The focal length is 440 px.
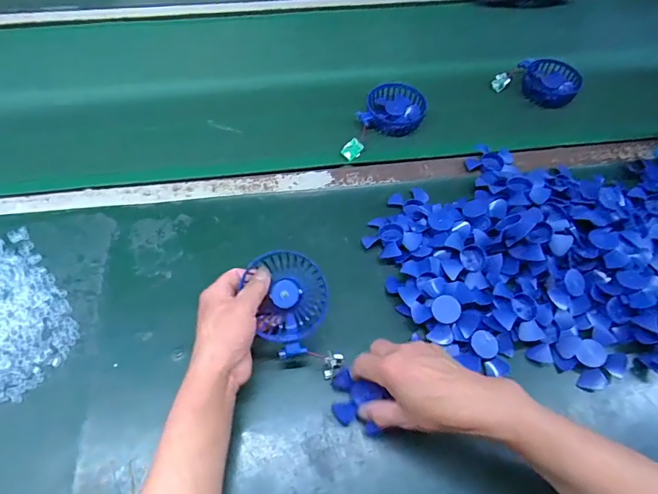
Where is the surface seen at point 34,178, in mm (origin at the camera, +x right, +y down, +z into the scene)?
(-604, -140, 910)

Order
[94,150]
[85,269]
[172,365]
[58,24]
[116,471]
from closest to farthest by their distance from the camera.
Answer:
[116,471] < [172,365] < [85,269] < [58,24] < [94,150]

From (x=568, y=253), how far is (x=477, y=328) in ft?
0.468

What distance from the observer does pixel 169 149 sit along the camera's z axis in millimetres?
936

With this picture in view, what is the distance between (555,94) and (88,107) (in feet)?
2.806

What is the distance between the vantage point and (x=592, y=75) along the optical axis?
40.86 inches

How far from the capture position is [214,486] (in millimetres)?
373

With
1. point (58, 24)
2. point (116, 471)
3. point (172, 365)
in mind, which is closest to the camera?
point (116, 471)

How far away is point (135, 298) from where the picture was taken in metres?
0.509

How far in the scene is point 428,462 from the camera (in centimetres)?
44.6

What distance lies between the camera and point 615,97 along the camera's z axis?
941 mm

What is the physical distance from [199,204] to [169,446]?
31.1cm

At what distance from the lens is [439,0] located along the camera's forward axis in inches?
33.72

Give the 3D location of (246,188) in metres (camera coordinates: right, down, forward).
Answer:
(-0.112, -0.080, 0.601)

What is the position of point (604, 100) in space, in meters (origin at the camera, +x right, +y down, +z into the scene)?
(0.611, -0.326, 0.985)

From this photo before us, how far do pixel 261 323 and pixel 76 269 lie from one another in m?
0.240

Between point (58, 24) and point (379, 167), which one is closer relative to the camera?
point (379, 167)

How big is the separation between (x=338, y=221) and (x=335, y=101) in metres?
0.203

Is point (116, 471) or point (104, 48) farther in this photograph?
point (104, 48)

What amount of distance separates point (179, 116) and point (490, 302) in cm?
71.8

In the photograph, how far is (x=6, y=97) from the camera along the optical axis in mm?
834

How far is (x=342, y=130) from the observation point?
2.144ft

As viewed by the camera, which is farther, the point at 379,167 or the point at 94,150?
the point at 94,150
